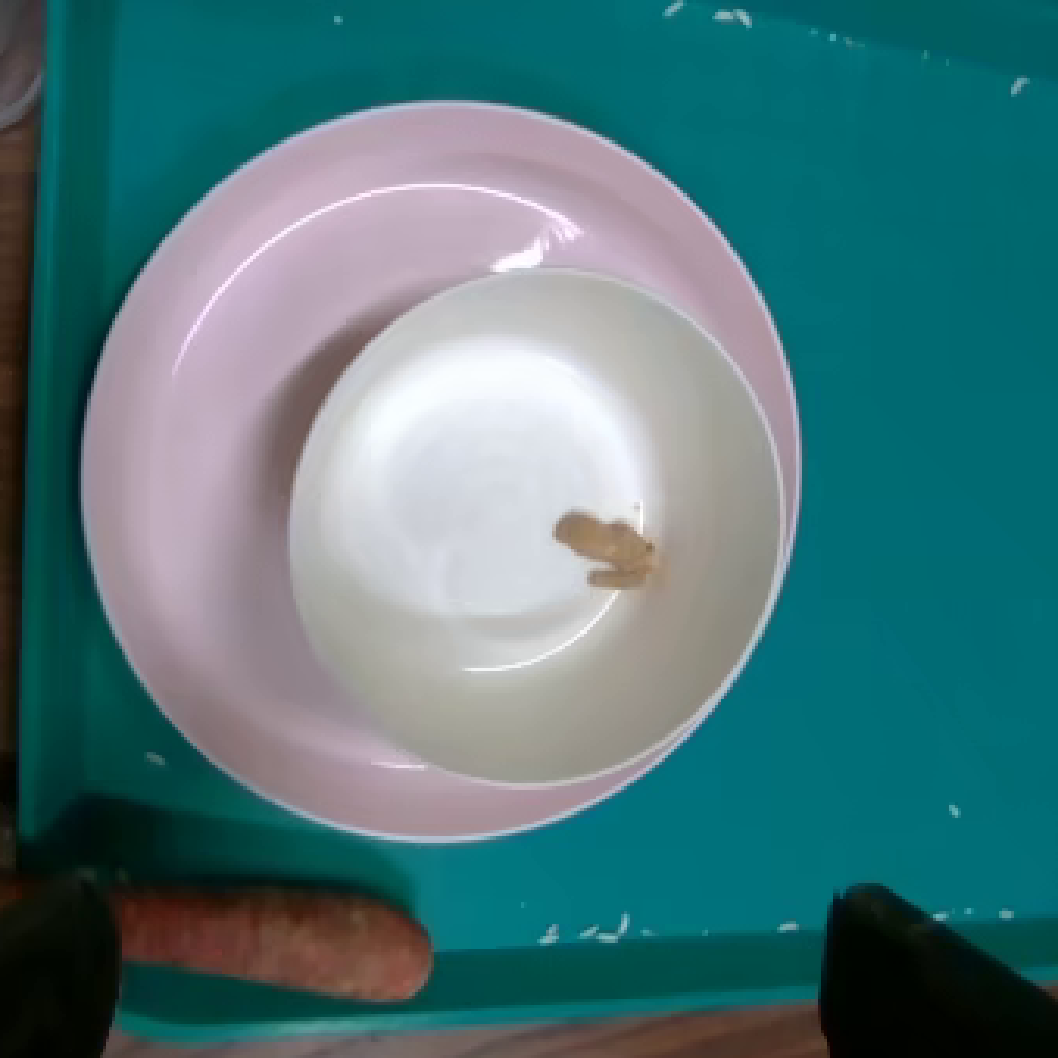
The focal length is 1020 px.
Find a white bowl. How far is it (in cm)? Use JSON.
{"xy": [544, 401], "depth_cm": 27.2}
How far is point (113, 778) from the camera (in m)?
0.27
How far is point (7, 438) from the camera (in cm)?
25.1
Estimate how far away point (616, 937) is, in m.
0.31
